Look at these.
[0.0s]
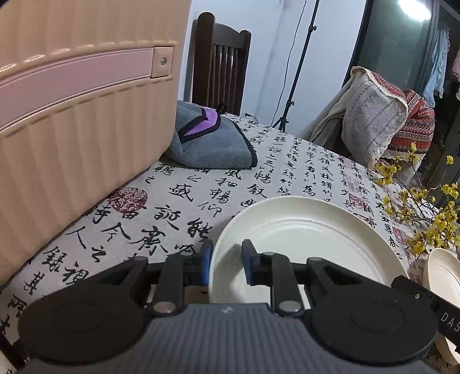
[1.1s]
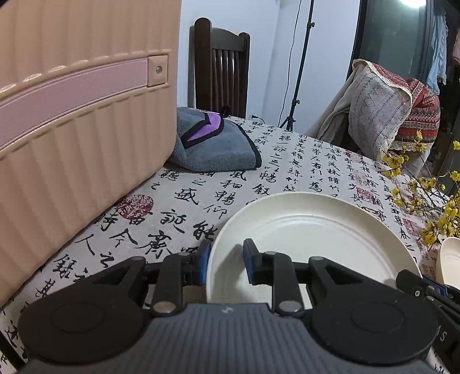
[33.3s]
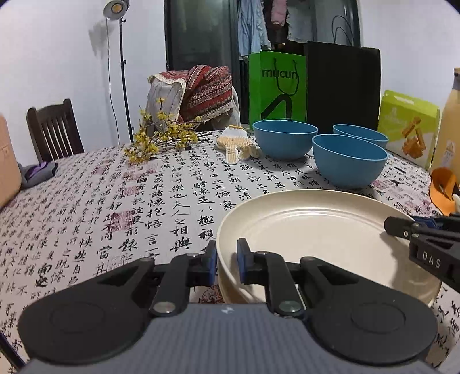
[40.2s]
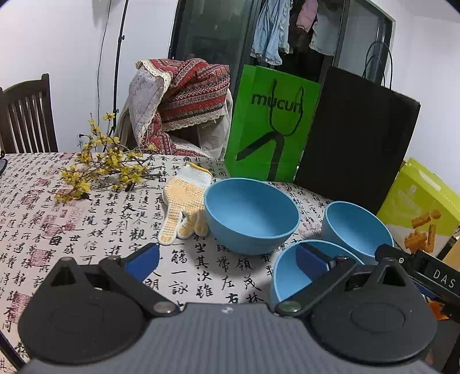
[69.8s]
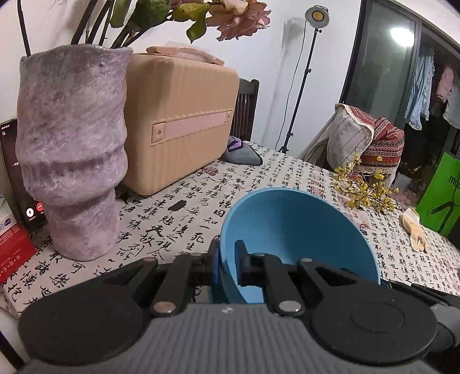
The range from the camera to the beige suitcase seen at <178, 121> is 341 mm.
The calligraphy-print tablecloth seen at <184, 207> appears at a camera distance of 375 mm.
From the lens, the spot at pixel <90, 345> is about 35 mm away.
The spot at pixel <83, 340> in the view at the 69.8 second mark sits 36 mm from the camera.
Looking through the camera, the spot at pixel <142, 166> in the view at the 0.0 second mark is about 213 mm away.
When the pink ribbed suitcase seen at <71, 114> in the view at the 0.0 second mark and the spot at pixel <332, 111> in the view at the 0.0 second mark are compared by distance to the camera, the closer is the pink ribbed suitcase seen at <71, 114> in the view at the 0.0 second mark.
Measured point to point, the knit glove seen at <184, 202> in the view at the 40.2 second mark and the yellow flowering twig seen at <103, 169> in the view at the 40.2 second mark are 190 mm apart.
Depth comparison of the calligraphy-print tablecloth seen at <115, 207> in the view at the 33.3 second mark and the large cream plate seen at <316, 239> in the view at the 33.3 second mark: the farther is the calligraphy-print tablecloth.
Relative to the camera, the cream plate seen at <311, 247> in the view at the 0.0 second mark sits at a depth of 186 mm.
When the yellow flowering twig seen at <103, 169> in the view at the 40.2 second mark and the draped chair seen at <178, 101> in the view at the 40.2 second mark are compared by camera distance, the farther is the draped chair.
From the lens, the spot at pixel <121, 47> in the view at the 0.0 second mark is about 115 mm away.
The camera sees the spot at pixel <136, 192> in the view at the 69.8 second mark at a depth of 350 mm.
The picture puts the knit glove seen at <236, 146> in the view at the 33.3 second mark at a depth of 521 mm.
